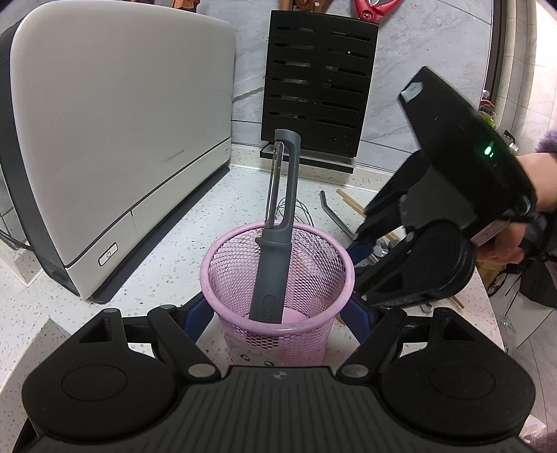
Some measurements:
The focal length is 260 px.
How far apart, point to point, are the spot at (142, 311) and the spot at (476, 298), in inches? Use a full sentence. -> From the spot at (142, 311) to the spot at (476, 298) it is 15.3 inches.
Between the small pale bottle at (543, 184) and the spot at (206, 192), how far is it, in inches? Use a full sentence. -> No small pale bottle in view, so I can't say.
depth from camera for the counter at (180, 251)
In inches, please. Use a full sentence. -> The estimated depth of the counter at (180, 251) from the camera is 11.5 inches.
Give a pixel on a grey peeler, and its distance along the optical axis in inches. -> (278, 243), 5.7 inches
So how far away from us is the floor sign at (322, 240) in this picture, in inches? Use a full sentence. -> I can't tell, because I don't see any floor sign.
